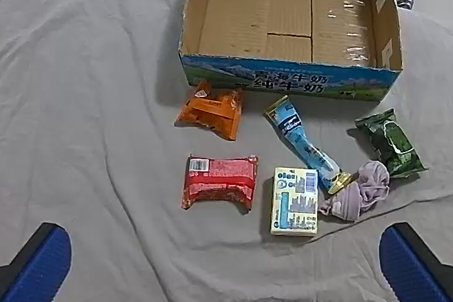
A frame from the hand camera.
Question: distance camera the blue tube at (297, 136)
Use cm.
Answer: Estimated at 55.3 cm.

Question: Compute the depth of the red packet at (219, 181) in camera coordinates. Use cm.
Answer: 52.5 cm from the camera.

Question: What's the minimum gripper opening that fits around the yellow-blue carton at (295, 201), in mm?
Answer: That'd be about 63 mm.

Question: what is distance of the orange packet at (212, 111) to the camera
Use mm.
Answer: 567 mm.

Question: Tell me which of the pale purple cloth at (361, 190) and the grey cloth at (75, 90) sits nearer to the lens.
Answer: The pale purple cloth sits closer.

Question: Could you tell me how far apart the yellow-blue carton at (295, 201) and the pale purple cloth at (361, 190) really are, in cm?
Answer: approx 9.7 cm

